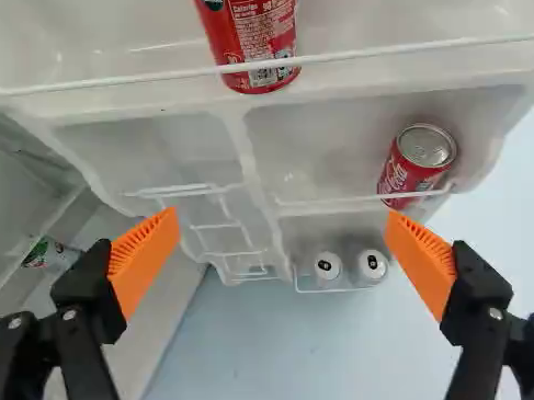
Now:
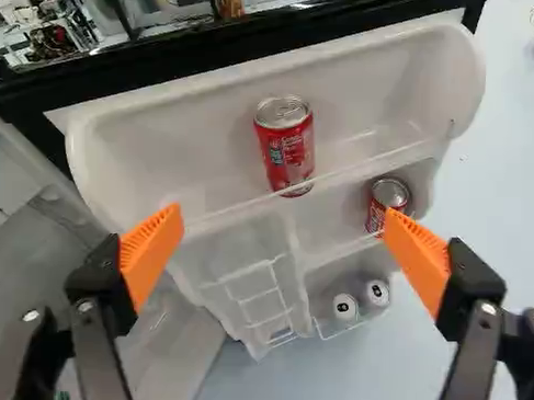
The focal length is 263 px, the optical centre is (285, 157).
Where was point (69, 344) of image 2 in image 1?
on the gripper
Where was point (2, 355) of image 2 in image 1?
on the gripper
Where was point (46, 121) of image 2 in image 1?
out of view
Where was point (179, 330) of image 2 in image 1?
hidden
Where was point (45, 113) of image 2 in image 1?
out of view
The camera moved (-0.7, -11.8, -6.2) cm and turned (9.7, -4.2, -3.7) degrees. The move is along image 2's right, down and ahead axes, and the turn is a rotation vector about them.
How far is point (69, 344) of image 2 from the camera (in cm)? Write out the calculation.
In image 1: it moves with the camera, so can't triangulate
Estimated depth ~ 10.4 cm
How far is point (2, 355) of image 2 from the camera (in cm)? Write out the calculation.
In image 1: it moves with the camera, so can't triangulate
Estimated depth ~ 8.5 cm
